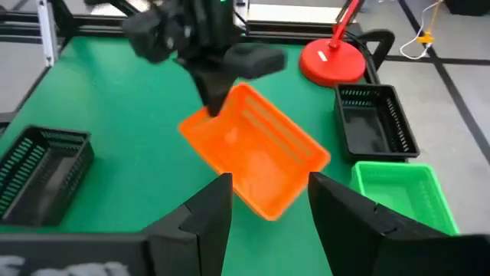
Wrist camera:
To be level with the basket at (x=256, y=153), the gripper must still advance 23.4 centimeters.
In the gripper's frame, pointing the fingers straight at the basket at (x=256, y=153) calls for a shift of 0.4 centimeters to the right and 8.9 centimeters down.
